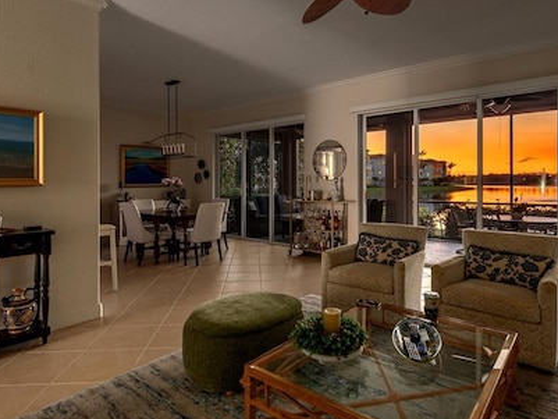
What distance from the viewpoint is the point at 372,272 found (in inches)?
116

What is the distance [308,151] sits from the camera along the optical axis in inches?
239

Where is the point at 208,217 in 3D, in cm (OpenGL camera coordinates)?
(-103, -11, -508)

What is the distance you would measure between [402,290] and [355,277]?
39 cm

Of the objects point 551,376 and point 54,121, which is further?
point 54,121

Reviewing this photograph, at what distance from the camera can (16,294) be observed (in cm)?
256

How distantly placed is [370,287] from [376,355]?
1.09 metres

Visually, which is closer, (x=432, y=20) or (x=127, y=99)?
(x=432, y=20)

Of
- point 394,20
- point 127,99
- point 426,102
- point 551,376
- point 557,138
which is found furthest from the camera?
point 127,99

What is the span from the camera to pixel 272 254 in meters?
5.97

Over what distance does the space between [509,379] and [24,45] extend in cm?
384

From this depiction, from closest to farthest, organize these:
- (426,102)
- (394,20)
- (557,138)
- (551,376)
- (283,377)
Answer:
(283,377) < (551,376) < (394,20) < (557,138) < (426,102)

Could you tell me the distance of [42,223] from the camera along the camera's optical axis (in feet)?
9.12

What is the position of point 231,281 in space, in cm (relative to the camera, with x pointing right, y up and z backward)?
(-57, -87, -426)

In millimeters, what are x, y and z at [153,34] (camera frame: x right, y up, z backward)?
(-1337, 1882, -3643)

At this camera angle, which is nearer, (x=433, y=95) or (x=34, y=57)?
(x=34, y=57)

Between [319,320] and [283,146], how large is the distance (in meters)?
5.29

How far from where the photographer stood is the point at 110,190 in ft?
23.2

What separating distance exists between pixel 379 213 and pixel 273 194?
224 centimetres

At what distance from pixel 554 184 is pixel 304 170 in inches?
141

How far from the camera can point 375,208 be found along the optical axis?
5.57 m

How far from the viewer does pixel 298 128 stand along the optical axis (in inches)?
255

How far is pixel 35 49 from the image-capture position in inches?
104
